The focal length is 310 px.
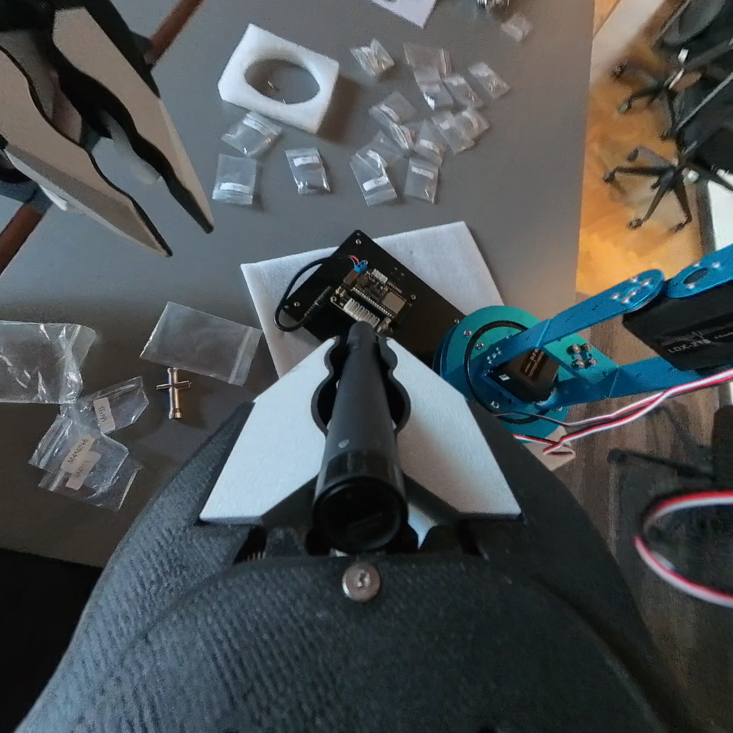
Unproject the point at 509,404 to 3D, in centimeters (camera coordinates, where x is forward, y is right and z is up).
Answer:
(25.5, 11.8, -3.2)

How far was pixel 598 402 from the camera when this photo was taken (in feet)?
5.413

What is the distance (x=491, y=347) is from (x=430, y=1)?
61.6 cm

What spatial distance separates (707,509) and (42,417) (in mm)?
2570

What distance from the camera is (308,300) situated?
31.5 centimetres

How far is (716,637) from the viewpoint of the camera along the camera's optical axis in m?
1.478

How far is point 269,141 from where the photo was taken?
364mm

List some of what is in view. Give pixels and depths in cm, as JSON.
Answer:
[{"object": "round cut-out", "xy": [277, 79], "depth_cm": 39.3}, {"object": "white foam sheet", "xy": [436, 254], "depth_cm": 37.3}, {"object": "black screwdriver", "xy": [357, 416], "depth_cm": 7.4}, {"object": "blue robot arm kit", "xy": [555, 337], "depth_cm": 17.9}, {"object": "metal cross wrench", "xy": [174, 393], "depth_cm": 27.0}]

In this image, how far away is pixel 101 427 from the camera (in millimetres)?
254

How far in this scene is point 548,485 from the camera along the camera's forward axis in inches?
2.74

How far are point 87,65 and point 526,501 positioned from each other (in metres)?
0.248

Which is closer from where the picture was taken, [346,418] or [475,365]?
[346,418]

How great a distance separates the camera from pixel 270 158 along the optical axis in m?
0.360

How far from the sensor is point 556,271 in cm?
41.1

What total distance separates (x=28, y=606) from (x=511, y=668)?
0.324 meters

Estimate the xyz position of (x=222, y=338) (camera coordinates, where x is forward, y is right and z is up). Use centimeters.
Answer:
(29.6, -13.8, 2.7)

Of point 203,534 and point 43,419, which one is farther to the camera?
point 43,419

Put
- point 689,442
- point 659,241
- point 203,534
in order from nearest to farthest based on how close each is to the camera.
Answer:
1. point 203,534
2. point 689,442
3. point 659,241
